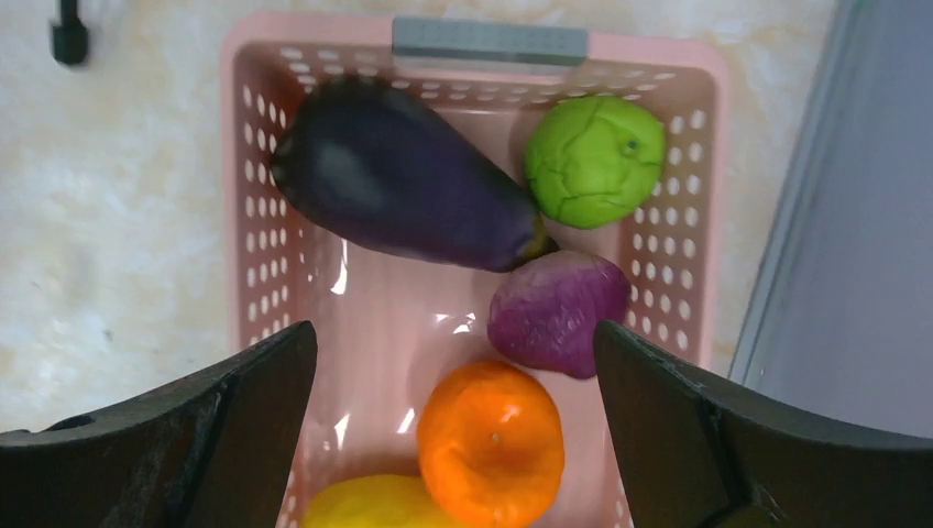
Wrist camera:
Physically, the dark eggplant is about 12.7 cm in length.
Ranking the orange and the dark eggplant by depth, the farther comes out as the orange.
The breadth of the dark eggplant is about 6.5 cm.
